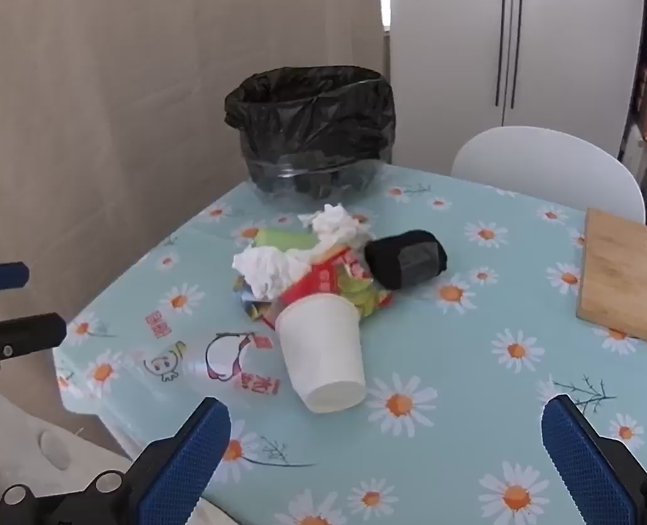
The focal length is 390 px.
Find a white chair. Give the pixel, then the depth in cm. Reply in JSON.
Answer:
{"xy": [549, 167], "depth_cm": 61.7}

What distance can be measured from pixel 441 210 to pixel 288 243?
0.821 feet

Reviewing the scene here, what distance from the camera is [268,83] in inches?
24.66

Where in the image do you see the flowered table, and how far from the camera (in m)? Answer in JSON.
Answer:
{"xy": [445, 503], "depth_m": 0.244}

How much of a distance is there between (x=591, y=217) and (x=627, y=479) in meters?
0.559

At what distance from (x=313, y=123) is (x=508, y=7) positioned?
1.197 metres

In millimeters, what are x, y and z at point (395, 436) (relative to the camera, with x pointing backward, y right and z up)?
(-300, 58, -146)

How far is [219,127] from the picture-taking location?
2.902 feet

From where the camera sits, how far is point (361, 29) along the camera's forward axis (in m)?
1.254

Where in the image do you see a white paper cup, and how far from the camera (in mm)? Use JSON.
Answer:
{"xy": [323, 349], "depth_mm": 315}

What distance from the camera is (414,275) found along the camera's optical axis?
16.35 inches

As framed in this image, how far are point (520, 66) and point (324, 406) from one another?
145.5 cm

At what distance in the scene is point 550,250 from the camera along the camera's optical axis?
0.461 meters

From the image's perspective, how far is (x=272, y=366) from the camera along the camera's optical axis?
14.86 inches

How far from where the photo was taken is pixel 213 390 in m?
0.364

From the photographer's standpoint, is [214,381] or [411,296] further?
[411,296]

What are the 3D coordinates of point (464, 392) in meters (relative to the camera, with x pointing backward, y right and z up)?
(-0.322, 0.127, -0.118)

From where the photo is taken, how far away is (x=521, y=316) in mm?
380

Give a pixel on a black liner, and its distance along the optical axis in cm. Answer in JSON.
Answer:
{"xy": [313, 126], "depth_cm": 48.5}

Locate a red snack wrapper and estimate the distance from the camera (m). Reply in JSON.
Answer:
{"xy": [323, 277], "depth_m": 0.392}

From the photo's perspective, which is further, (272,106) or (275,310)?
(272,106)

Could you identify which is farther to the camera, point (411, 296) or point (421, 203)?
point (421, 203)

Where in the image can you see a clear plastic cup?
[206,359]
